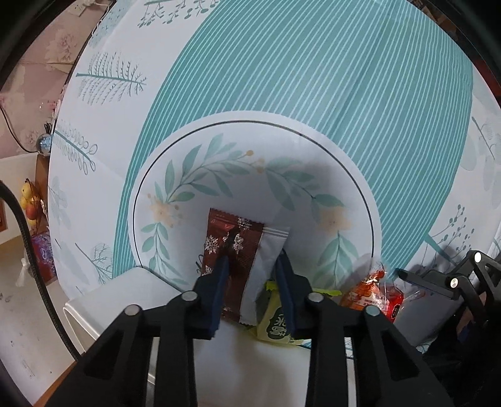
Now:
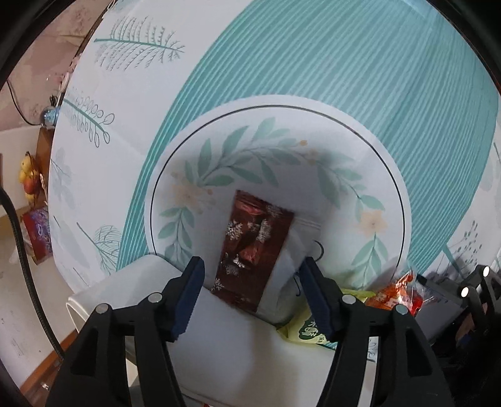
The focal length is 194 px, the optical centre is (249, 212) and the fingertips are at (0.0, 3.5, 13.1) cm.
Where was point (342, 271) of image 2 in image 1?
[309, 272]
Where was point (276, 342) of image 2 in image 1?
[255, 345]
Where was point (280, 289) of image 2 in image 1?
[256, 296]
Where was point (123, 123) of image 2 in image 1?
[105, 151]
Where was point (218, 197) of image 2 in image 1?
[184, 211]
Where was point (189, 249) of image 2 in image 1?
[167, 260]
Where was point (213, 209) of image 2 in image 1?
[181, 222]
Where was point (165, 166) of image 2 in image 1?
[140, 188]
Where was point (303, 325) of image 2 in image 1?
[269, 323]
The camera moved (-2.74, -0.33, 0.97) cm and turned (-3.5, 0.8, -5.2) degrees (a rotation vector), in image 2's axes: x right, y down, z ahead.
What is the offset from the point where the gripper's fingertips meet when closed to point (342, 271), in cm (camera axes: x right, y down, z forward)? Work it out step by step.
Match in image 1: (309, 272)
Lens distortion: too large to triangulate
Depth ≈ 11.7 cm
Right of the camera ≈ 6.4 cm
Down from the camera ≈ 4.1 cm
Offset = (right, down, depth) - fingertips = (6.4, 4.1, 11.7) - (0.0, 3.5, 13.1) = (6.4, 0.6, -1.4) cm
Between the fingers? no
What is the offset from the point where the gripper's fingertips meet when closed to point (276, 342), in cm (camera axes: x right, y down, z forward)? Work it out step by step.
Match in image 1: (255, 345)
Lens distortion: too large to triangulate
Depth ≈ 12.3 cm
Right of the camera ≈ 2.1 cm
Down from the camera ≈ 10.1 cm
Offset = (right, down, depth) - fingertips = (2.1, 10.1, 12.3) - (0.0, 3.5, 13.1) = (2.1, 6.6, -0.8) cm
Between the fingers? no
